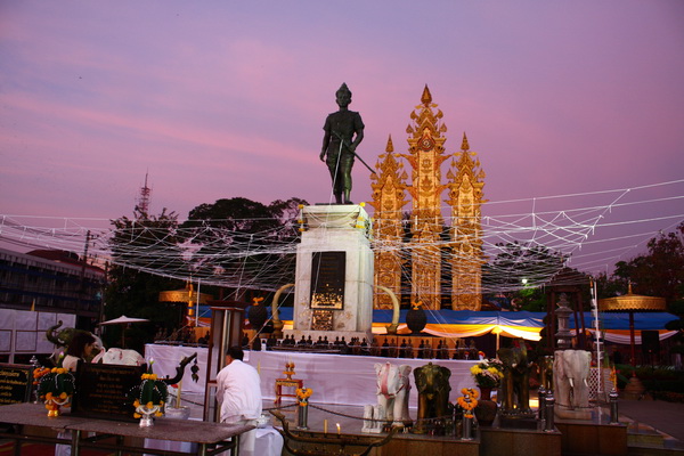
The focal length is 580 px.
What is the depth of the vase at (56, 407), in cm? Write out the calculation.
Edge pixels: (44, 403), (69, 403)
Physical size: about 27.5 cm
Size in pixels = 69 - 44 = 25 px
Distance = focal length * physical size / size in pixels = 580 * 27.5 / 25 = 638.0 cm
